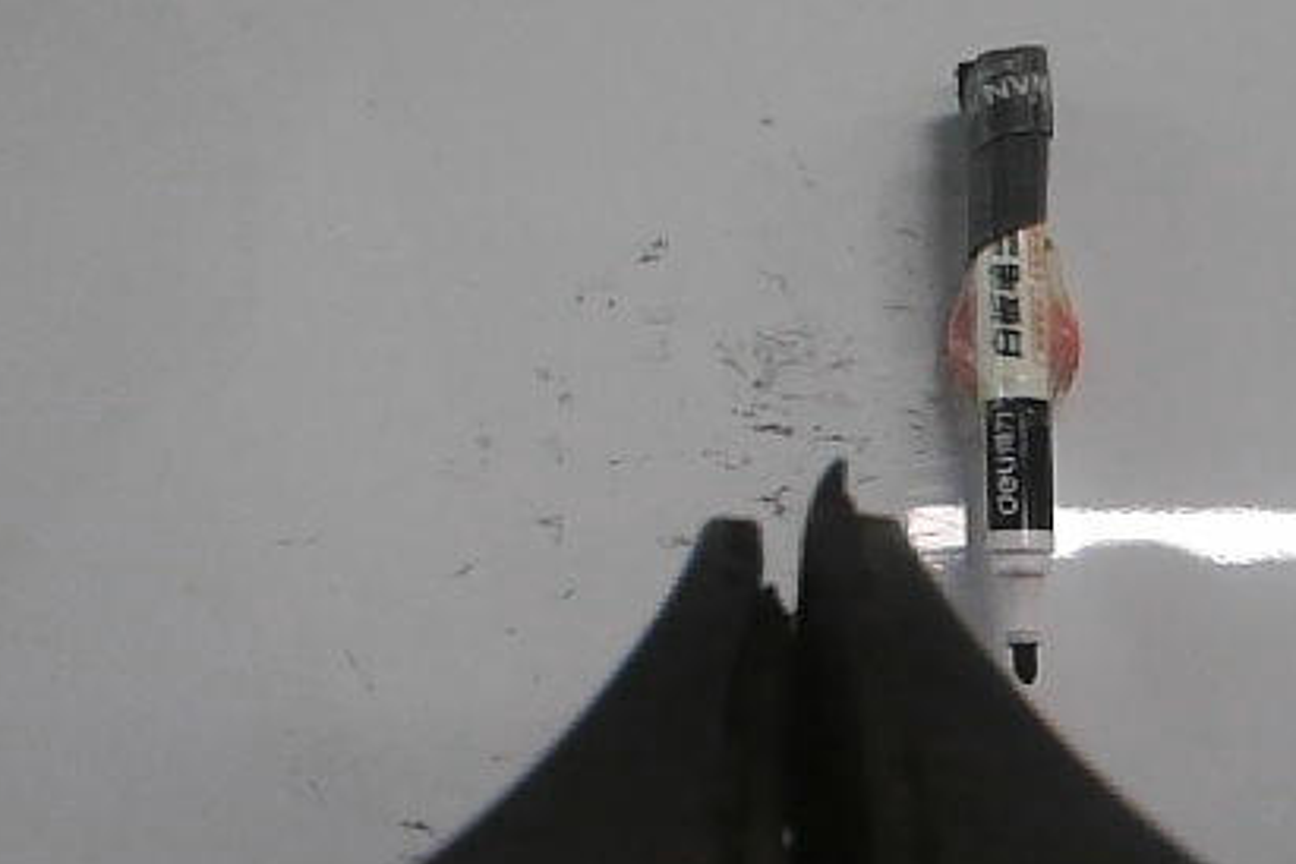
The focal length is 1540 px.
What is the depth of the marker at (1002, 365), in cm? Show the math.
Real size ~ 2.5 cm
Edge pixels: (957, 365), (1073, 365)
Apparent size = 1073 - 957 = 116 px
Depth = focal length * real size / apparent size = 1540 * 2.5 / 116 = 33.2 cm
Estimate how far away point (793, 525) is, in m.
0.351
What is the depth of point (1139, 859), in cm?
7.6
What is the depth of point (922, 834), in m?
0.075
